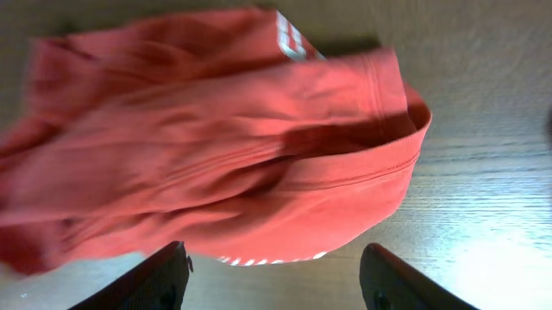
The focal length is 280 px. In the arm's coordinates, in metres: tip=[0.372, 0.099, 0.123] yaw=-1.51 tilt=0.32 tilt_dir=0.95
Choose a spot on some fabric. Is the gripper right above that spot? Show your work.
Fabric: at (217, 141)
Going straight down, the gripper lands at: (304, 188)
Gap right in the picture ~ -0.052 m
Gap up in the picture ~ 0.024 m
Picture right, in the arm's axes = (cos(yaw), sin(yaw)) = (cos(-1.51), sin(-1.51)) = (0.061, -0.998)
Picture up, in the arm's axes = (-sin(yaw), cos(yaw)) = (0.998, 0.061)
Move = gap right * picture right + gap up * picture up = -0.052 * (0.061, -0.998) + 0.024 * (0.998, 0.061) = (0.021, 0.053) m
Target = tip + move = (0.372, 0.099) + (0.021, 0.053) = (0.393, 0.152) m
Distance to move = sqrt(0.021**2 + 0.053**2) = 0.057 m
Lined up (within 0.02 m)? 0.057 >= 0.02, so no
